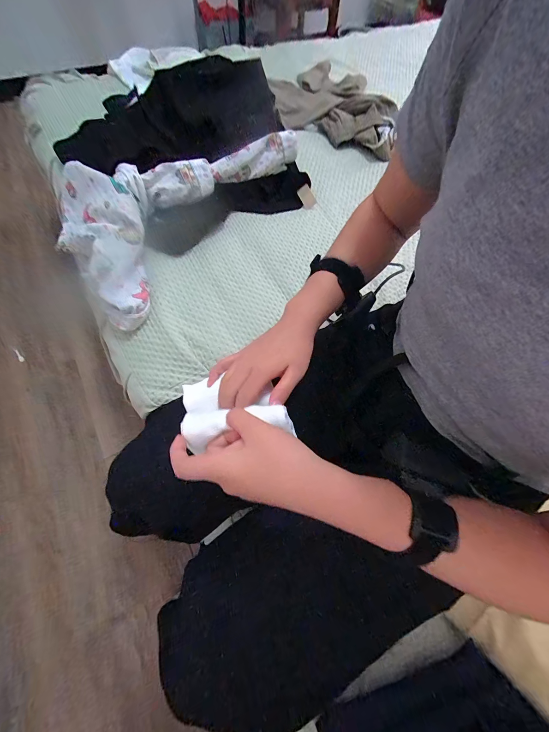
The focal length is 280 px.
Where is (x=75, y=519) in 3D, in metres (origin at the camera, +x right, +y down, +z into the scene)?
(-0.587, 0.454, 0.821)

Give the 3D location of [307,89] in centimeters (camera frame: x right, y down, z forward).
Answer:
(10.3, -84.8, 85.3)

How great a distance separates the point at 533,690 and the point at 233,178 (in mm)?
944

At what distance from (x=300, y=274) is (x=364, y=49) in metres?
1.17

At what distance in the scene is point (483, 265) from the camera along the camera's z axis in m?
0.18

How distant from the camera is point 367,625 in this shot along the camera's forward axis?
372 mm

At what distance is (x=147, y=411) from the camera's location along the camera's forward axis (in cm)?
48.9

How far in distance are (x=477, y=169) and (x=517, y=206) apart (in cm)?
3.8

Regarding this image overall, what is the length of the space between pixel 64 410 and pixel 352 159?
1185 millimetres

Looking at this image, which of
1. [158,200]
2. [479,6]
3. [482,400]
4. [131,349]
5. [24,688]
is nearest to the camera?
[479,6]

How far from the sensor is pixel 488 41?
0.526 ft

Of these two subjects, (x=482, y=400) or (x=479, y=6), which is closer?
(x=479, y=6)

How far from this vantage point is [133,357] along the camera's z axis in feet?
1.67

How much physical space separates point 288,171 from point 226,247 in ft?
0.87

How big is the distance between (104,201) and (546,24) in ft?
2.02

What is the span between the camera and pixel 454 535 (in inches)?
8.39

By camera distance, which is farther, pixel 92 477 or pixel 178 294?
pixel 92 477

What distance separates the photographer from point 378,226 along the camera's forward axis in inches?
14.75

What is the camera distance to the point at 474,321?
19.6 cm

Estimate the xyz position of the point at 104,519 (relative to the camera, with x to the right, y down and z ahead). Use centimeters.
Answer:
(-51.2, 46.0, 83.7)

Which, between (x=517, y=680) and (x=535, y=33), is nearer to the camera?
(x=535, y=33)

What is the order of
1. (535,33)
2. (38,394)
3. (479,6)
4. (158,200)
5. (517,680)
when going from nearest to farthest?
(535,33), (479,6), (517,680), (158,200), (38,394)

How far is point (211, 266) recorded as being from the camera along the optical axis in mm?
606
